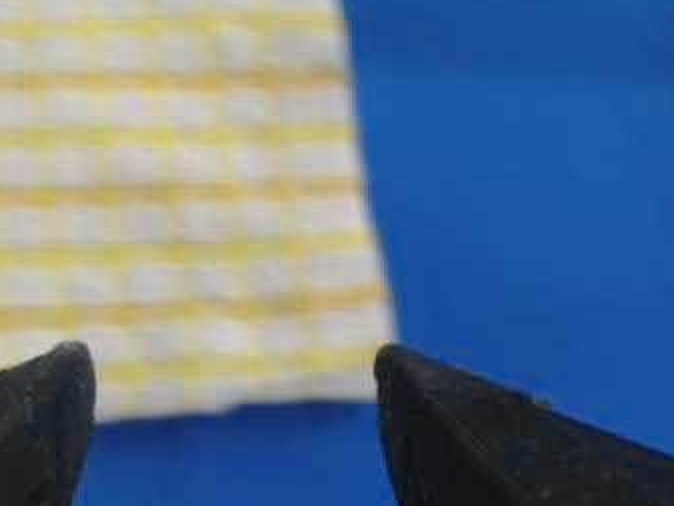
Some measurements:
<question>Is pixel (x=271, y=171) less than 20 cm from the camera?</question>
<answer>No</answer>
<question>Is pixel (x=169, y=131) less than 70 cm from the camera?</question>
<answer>Yes</answer>
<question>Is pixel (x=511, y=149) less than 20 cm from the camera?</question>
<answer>No</answer>
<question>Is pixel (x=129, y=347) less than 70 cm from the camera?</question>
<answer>Yes</answer>
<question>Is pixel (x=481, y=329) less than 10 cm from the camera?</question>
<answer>No</answer>
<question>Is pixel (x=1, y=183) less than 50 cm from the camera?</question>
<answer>Yes</answer>
